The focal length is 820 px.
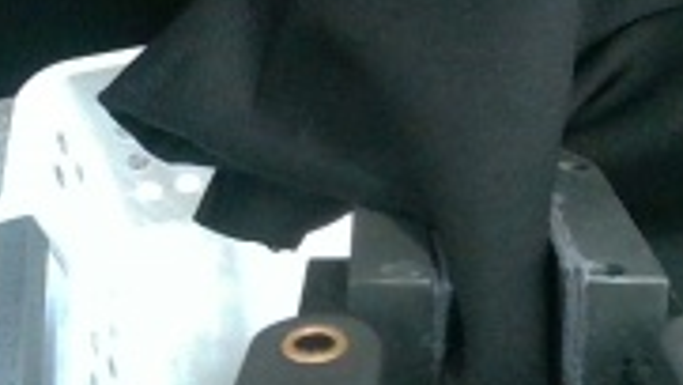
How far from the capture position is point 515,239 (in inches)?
3.31

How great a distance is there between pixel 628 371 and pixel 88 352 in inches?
8.28

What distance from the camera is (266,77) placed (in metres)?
0.10

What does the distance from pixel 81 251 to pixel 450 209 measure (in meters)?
0.21

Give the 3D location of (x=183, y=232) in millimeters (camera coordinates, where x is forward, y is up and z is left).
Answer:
(309, -14, 58)

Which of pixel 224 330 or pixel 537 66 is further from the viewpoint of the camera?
pixel 224 330

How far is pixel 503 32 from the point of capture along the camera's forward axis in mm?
92

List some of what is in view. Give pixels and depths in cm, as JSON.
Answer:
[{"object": "basket", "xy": [107, 209], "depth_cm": 30.2}, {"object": "garment", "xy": [503, 92], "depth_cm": 9.0}]

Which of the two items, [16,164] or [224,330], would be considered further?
[224,330]

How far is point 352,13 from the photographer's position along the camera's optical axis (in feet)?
0.32

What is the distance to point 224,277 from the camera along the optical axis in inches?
11.72

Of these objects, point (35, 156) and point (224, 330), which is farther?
point (224, 330)

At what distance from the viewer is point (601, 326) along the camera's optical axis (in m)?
0.07

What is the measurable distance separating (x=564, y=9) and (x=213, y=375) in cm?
21.3

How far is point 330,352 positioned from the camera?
0.07 metres

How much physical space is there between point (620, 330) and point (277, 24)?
0.185ft

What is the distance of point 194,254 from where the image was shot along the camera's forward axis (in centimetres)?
30.4

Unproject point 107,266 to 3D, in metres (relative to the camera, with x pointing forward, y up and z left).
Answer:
(0.288, -0.025, 0.080)
